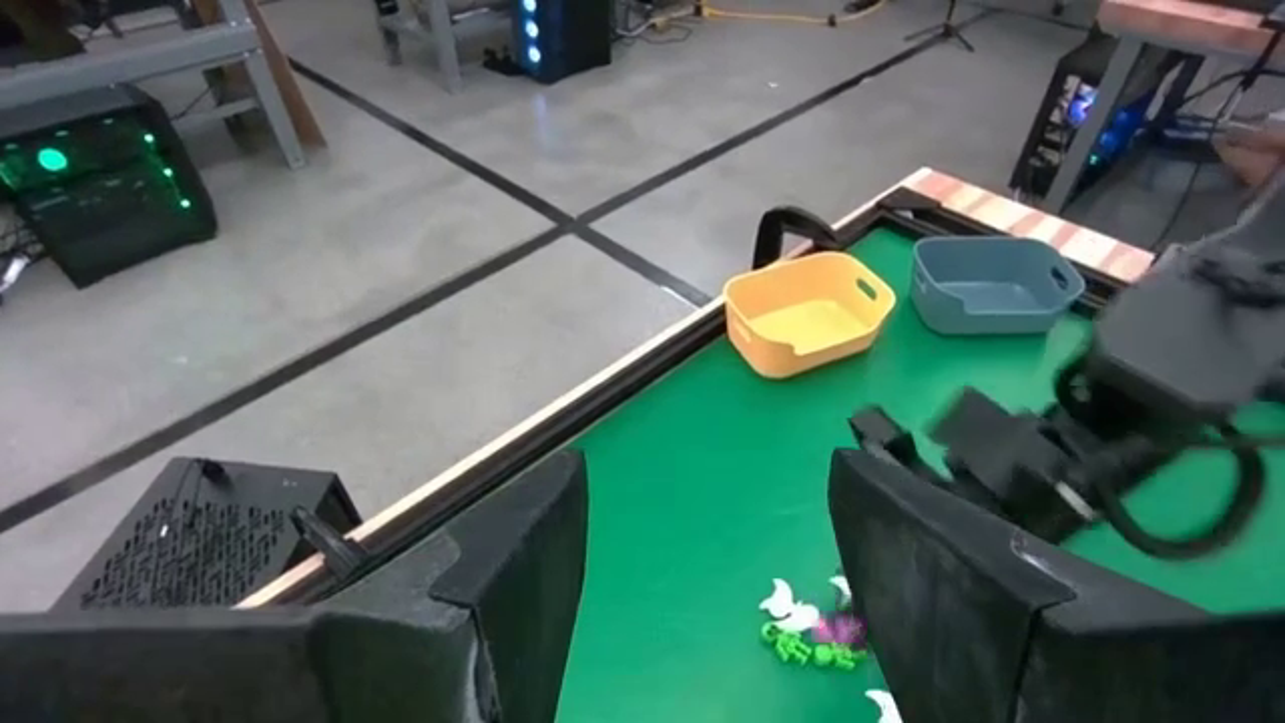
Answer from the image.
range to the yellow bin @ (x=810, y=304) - 71.1 centimeters
